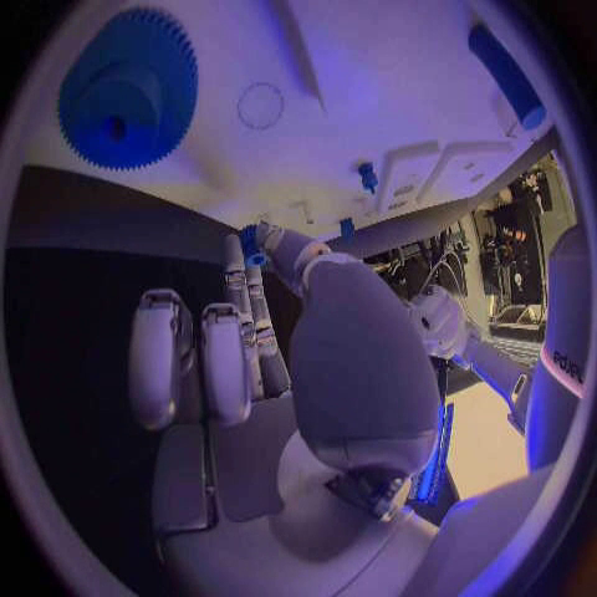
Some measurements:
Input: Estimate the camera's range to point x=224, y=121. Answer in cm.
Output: Close to 6.4 cm.
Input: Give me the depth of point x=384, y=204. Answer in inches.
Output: The depth is 7.3 in.
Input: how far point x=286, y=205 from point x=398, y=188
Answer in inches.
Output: About 5.0 in.
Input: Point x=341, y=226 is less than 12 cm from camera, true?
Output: No.
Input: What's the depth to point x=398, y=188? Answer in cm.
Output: Around 15.1 cm.
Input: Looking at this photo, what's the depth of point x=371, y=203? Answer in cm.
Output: Somewhere near 19.1 cm.
